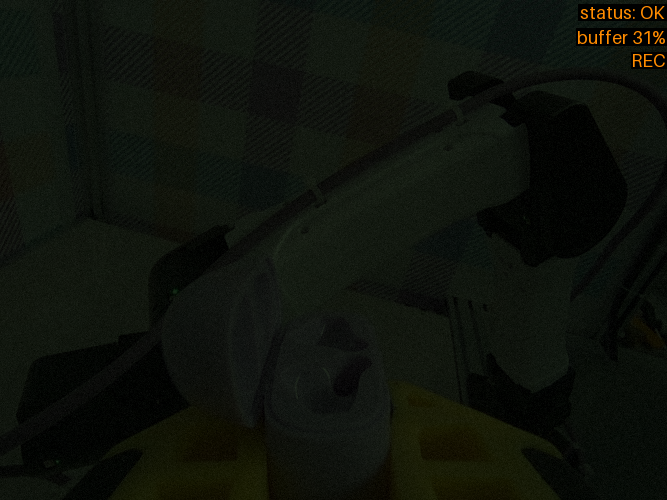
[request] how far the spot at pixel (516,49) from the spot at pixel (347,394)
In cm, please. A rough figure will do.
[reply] 69 cm
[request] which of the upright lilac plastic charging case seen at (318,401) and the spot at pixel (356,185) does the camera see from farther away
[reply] the spot at pixel (356,185)
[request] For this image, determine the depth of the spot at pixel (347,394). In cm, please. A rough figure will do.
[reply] 7 cm
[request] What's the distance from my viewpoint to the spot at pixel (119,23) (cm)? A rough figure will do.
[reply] 68 cm
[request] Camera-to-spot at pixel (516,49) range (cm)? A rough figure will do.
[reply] 61 cm
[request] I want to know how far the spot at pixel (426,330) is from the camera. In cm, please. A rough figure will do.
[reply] 70 cm
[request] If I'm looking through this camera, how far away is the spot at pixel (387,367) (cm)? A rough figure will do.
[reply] 60 cm
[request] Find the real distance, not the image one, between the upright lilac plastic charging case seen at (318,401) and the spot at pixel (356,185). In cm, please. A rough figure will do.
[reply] 17 cm
